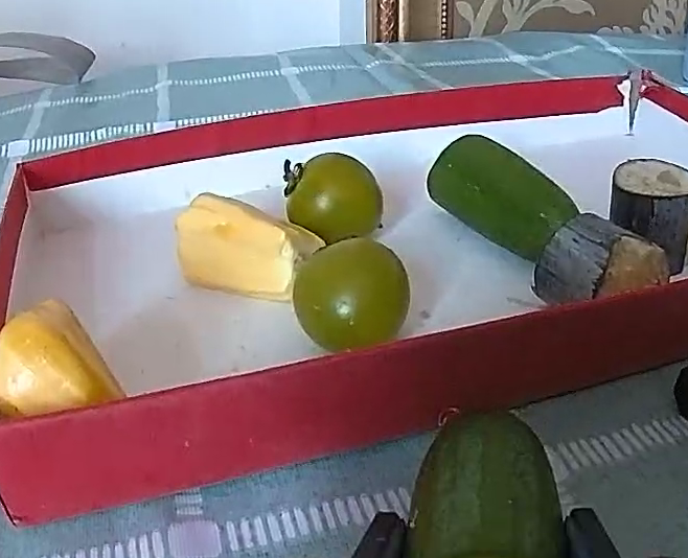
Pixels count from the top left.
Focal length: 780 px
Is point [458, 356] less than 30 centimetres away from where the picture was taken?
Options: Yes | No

Yes

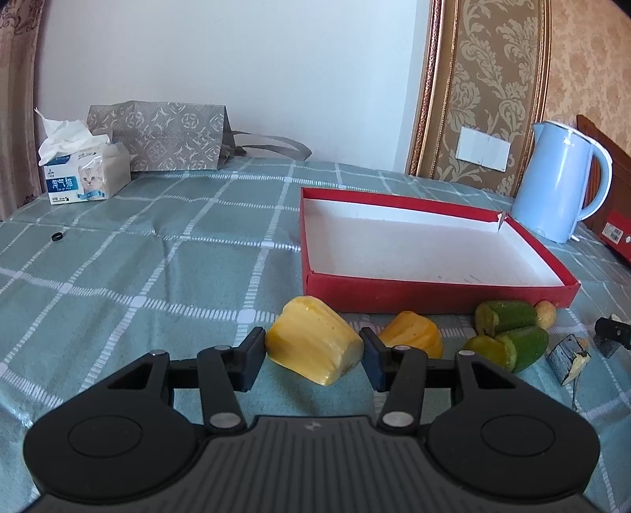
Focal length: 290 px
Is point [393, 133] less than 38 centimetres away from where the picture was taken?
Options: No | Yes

No

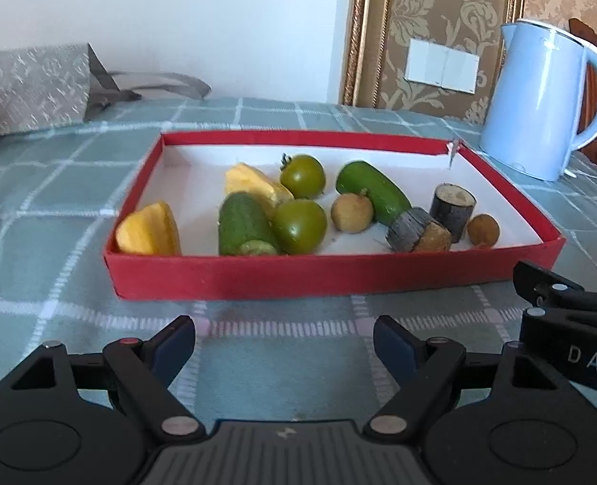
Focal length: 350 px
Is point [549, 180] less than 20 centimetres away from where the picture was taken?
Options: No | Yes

No

